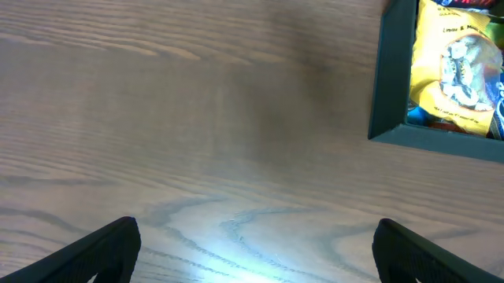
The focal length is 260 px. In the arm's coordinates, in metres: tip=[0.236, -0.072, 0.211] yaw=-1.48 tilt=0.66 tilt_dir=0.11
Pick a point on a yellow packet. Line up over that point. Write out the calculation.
Yellow packet: pixel (457, 57)
Where the gripper would land: (255, 206)
Offset right in the picture ≈ 0.209 m
Offset up in the picture ≈ 0.155 m
Picture right, in the arm's axes = (cos(yaw), sin(yaw)) = (cos(-1.48), sin(-1.48)) = (0.091, -0.996)
Picture up, in the arm's axes = (-sin(yaw), cos(yaw)) = (0.996, 0.091)
Move = offset right * picture right + offset up * picture up = 0.209 * (0.091, -0.996) + 0.155 * (0.996, 0.091) = (0.173, -0.194) m
Goal = tip + move = (0.236, -0.072) + (0.173, -0.194) = (0.409, -0.266) m
Length of the move = sqrt(0.173^2 + (-0.194)^2) = 0.260 m
Lined up before moving (within 0.02 m)? 0.260 >= 0.02, so no
